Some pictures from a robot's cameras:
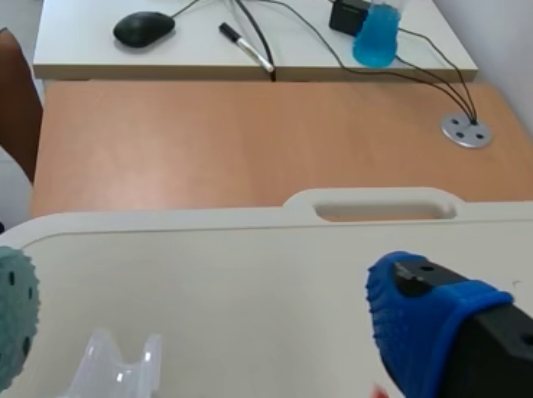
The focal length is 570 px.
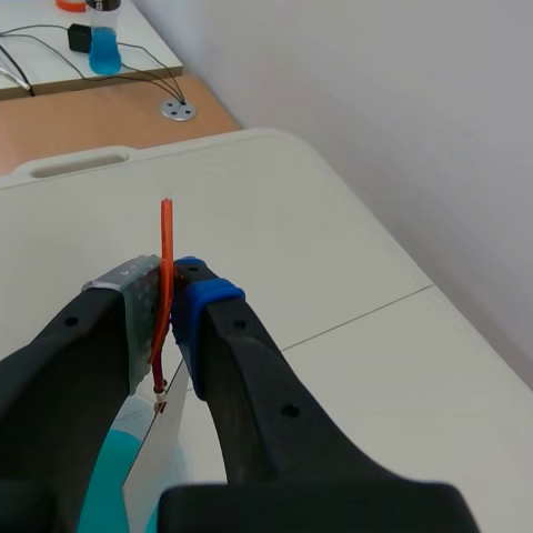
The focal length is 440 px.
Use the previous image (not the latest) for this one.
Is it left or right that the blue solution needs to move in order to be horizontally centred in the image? left
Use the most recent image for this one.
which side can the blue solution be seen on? left
